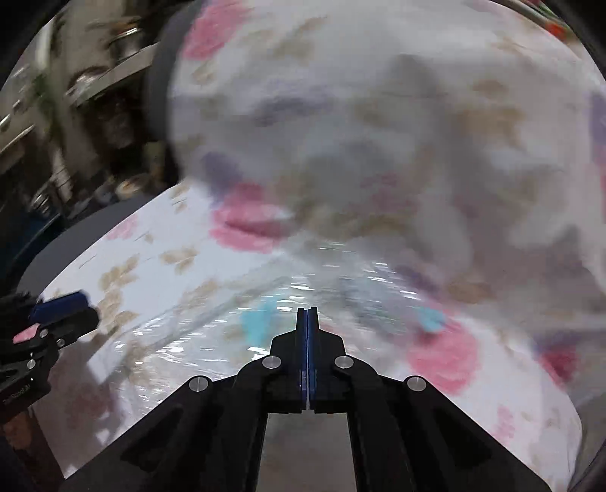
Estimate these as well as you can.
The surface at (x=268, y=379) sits 7.2 cm from the camera.
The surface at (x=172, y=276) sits 21.2 cm from the camera.
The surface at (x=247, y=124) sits 19.8 cm from the camera.
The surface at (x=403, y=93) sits 12.6 cm from the camera.
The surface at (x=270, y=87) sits 16.7 cm from the camera.
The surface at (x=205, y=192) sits 30.5 cm from the camera.
